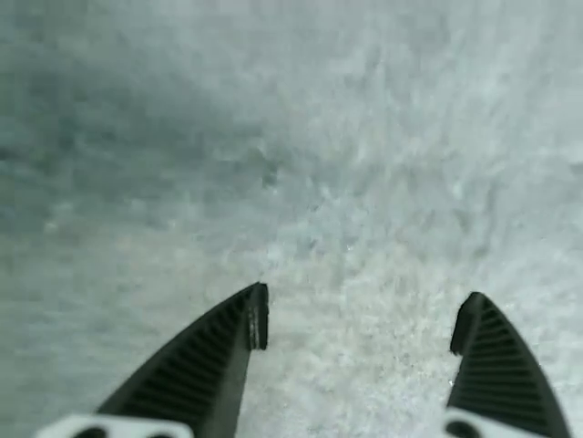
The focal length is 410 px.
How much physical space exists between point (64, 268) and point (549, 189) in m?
0.239

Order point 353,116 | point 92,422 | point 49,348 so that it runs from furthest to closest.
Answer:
point 49,348
point 353,116
point 92,422

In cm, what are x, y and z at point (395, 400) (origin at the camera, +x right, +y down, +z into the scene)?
(4.9, 9.5, 21.8)

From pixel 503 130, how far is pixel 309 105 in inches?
3.58

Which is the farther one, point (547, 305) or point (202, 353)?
point (547, 305)

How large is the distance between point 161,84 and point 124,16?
0.032 meters

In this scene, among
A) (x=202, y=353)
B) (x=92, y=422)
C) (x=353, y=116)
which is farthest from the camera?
(x=353, y=116)

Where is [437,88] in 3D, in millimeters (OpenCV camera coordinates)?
(62, -60, 188)

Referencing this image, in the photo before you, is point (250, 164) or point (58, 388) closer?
point (250, 164)

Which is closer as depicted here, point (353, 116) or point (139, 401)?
point (139, 401)

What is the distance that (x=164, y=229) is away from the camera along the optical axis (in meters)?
0.200

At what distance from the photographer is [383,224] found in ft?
0.655

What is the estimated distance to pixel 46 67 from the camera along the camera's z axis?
0.606 ft

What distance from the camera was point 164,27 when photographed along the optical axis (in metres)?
0.182

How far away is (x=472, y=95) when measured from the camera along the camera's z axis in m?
0.189

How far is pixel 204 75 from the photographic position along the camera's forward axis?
0.186 m

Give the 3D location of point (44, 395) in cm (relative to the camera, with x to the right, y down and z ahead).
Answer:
(-13.7, 9.3, 21.7)

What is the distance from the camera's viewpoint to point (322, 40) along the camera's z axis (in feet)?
0.602

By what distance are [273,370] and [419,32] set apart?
0.177 m

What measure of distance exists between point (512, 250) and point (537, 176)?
0.037 m

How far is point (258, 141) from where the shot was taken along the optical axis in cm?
19.2

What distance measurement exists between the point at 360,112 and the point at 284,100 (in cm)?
3.5

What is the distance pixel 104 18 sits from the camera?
0.593ft
